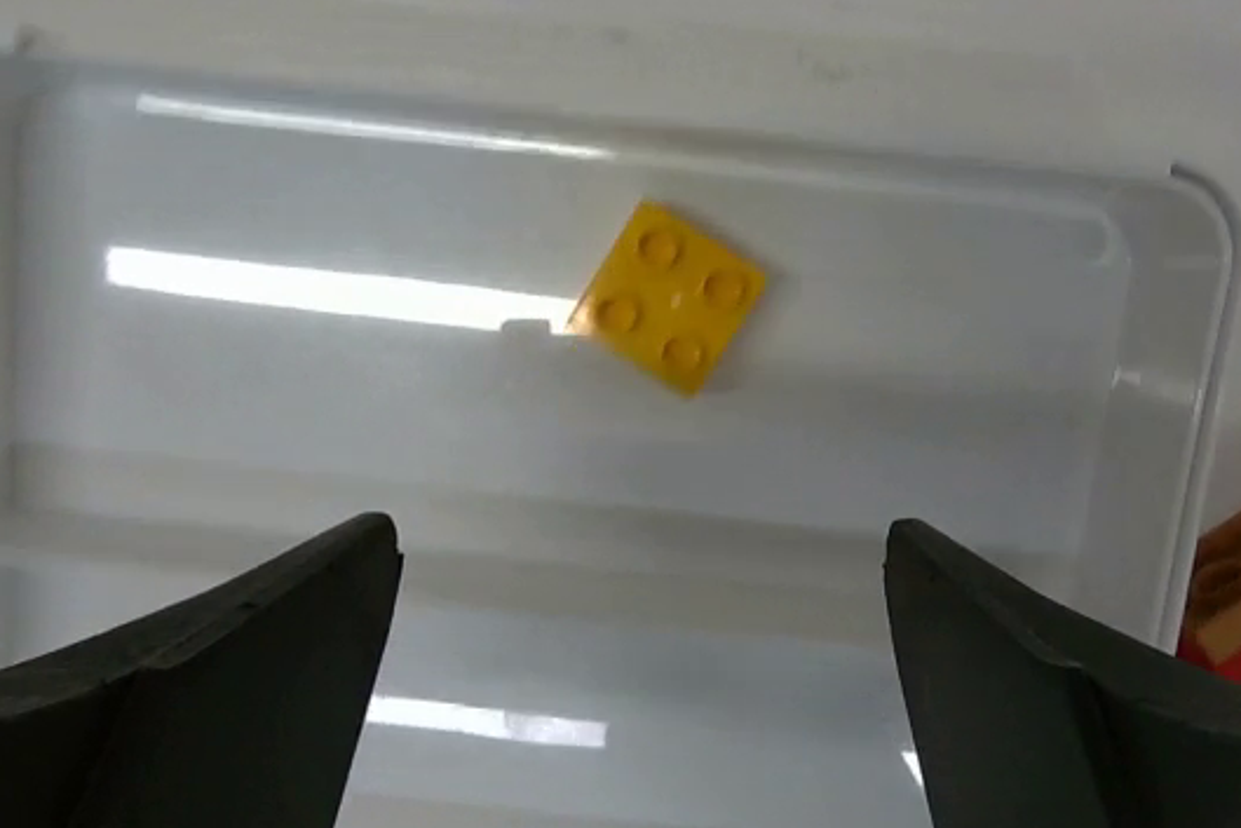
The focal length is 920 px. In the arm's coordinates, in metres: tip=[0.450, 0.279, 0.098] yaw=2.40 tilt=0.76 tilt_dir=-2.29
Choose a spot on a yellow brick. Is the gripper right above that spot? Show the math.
Yellow brick: at (669, 296)
Spot straight below the gripper: (655, 471)
Gap right in the image ≈ 0.004 m
Gap up in the image ≈ 0.040 m
Image right, in the arm's axes = (cos(yaw), sin(yaw)) = (cos(2.40), sin(2.40)) = (-0.737, 0.675)
Image up, in the arm's axes = (-sin(yaw), cos(yaw)) = (-0.675, -0.737)
Move = gap right * image right + gap up * image up = 0.004 * (-0.737, 0.675) + 0.040 * (-0.675, -0.737) = (-0.030, -0.027) m
Target = tip + move = (0.450, 0.279) + (-0.030, -0.027) = (0.420, 0.252) m
Length of the move = sqrt((-0.030)^2 + (-0.027)^2) = 0.040 m
Lined up (within 0.02 m)? 0.040 >= 0.02, so no
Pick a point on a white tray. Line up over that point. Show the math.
White tray: at (977, 355)
Spot straight below the gripper: (655, 471)
Gap right in the image ≈ 0.074 m
Gap up in the image ≈ 0.027 m
Image right, in the arm's axes = (cos(yaw), sin(yaw)) = (cos(2.40), sin(2.40)) = (-0.737, 0.675)
Image up, in the arm's axes = (-sin(yaw), cos(yaw)) = (-0.675, -0.737)
Move = gap right * image right + gap up * image up = 0.074 * (-0.737, 0.675) + 0.027 * (-0.675, -0.737) = (-0.073, 0.030) m
Target = tip + move = (0.450, 0.279) + (-0.073, 0.030) = (0.377, 0.309) m
Length of the move = sqrt((-0.073)^2 + 0.030^2) = 0.079 m
Lined up to begin with (within 0.02 m)? 0.079 >= 0.02, so no
